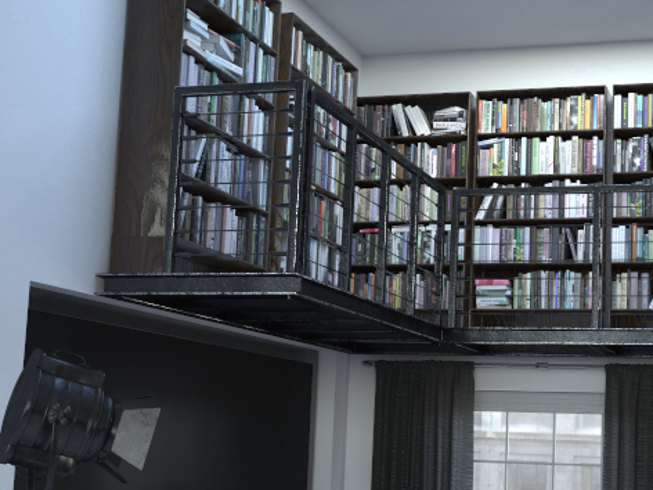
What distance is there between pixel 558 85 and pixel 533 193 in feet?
4.35

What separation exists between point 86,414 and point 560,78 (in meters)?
5.04

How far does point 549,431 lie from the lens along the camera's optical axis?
26.0 feet

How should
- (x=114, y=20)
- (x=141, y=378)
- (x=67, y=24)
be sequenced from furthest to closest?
(x=141, y=378) → (x=114, y=20) → (x=67, y=24)

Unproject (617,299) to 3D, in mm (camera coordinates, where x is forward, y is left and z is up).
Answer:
(7488, -1809, -339)

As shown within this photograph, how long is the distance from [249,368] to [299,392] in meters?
0.76

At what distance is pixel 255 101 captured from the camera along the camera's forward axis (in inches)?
255

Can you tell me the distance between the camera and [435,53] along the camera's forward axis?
8.50 meters

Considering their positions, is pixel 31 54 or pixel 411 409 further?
pixel 411 409

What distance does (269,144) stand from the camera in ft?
21.4

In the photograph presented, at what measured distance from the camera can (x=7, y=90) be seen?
16.2 feet

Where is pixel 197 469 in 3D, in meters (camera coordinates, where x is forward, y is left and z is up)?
(6.56, 0.68, -1.19)

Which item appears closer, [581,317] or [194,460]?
[194,460]

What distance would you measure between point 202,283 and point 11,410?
4.46 feet

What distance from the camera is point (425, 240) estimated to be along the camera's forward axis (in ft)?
26.3

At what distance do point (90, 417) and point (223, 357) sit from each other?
113 inches

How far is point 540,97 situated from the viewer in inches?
317

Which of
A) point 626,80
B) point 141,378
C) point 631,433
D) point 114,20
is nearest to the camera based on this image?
point 114,20

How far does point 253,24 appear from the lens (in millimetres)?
6417

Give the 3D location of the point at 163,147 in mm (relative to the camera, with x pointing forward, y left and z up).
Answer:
(5559, 714, 431)

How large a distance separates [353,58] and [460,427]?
263 centimetres

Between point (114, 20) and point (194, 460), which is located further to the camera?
point (194, 460)

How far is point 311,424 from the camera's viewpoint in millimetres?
8017
